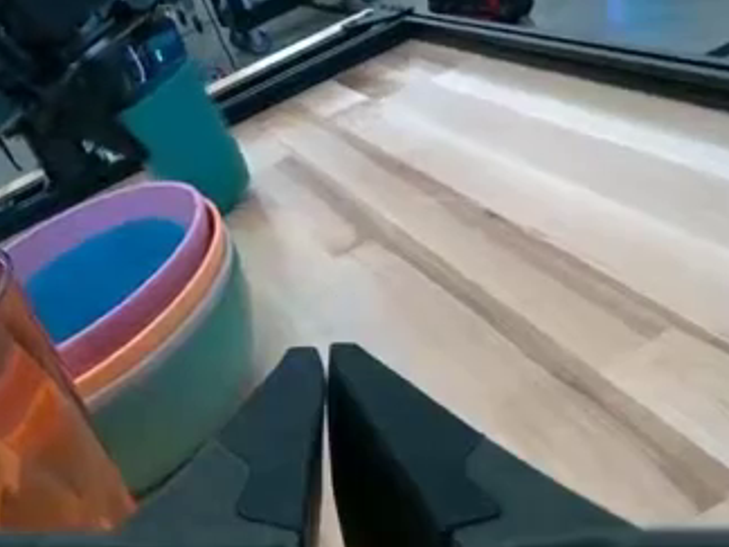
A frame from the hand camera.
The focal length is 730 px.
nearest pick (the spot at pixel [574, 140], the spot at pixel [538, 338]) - the spot at pixel [538, 338]
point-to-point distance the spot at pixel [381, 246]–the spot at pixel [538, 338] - 12.8 cm
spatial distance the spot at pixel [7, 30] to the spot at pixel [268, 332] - 25.9 cm
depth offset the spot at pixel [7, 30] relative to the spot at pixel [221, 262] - 12.8 cm
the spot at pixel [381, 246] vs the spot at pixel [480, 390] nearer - the spot at pixel [480, 390]
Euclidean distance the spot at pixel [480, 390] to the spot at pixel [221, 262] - 12.0 cm
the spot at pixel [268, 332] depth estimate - 39.1 cm
